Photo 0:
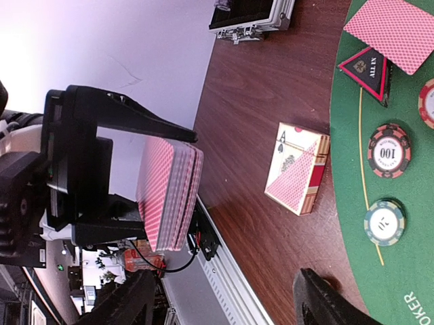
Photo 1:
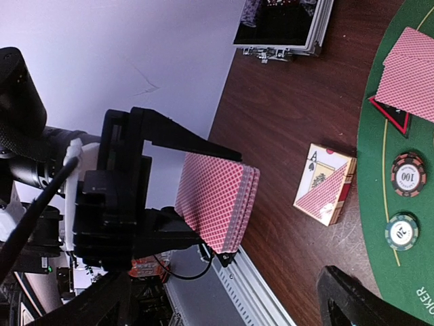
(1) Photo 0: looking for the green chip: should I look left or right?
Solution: Right.
